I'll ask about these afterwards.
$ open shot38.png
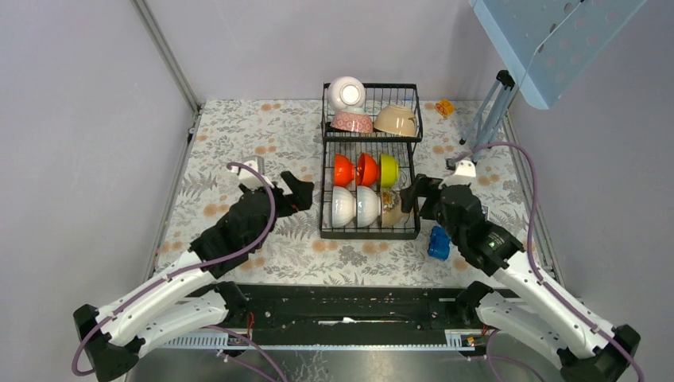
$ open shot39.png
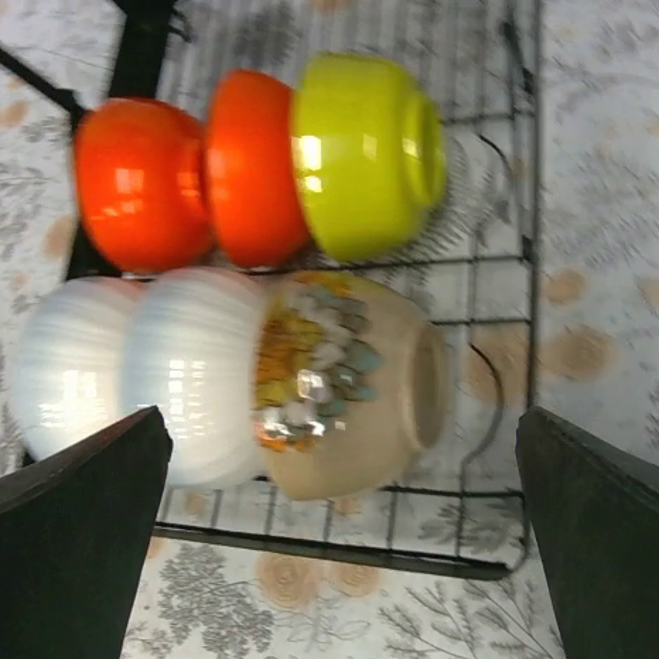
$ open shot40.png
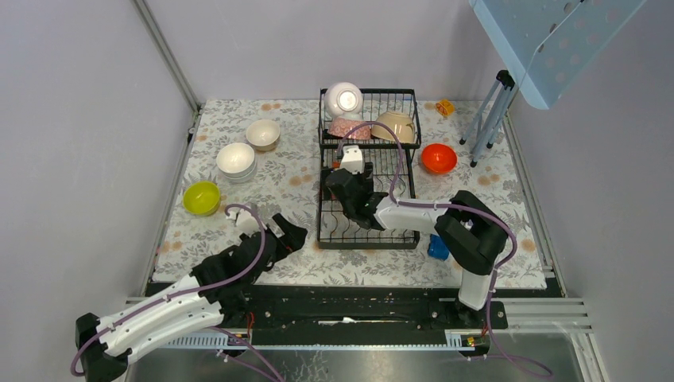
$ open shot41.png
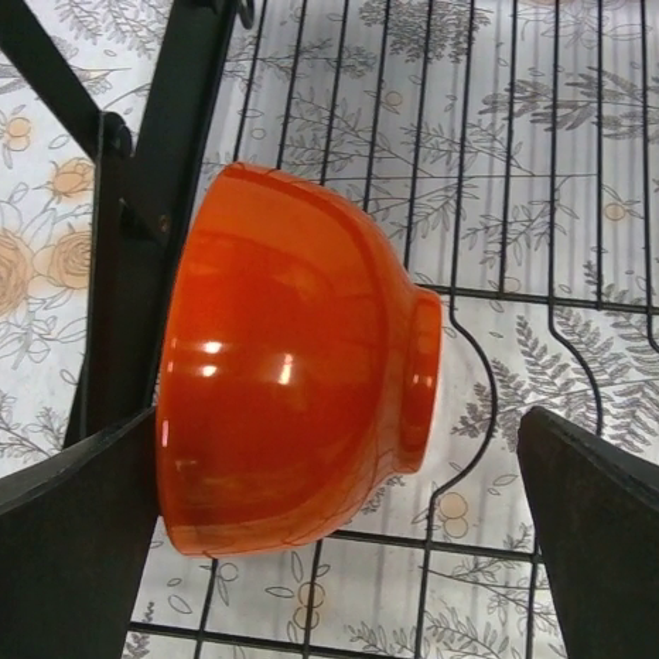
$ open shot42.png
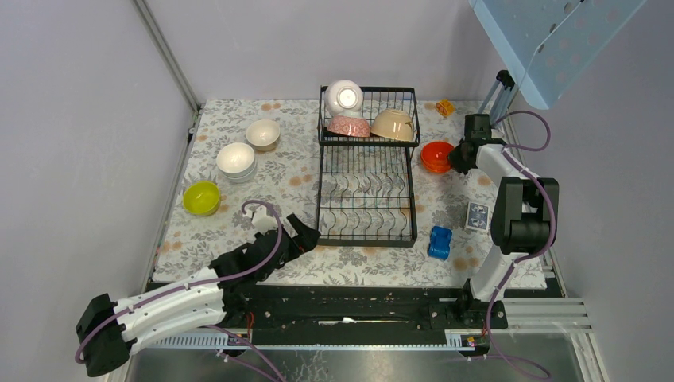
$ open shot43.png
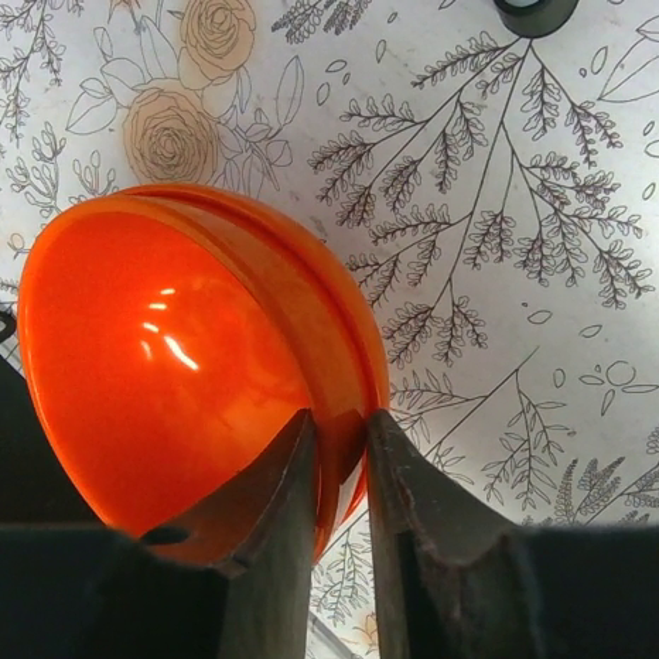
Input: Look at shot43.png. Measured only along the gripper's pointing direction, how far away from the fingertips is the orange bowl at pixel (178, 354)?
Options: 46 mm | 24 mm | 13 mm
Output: 46 mm
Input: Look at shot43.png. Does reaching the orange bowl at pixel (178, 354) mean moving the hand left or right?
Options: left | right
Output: left
